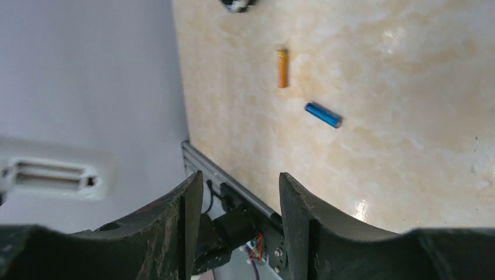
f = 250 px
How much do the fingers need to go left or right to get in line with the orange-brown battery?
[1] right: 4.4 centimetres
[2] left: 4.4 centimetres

[1] right: 4.4 centimetres

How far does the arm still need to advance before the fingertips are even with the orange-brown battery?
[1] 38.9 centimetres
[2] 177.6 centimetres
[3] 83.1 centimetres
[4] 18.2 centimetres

[4] 18.2 centimetres

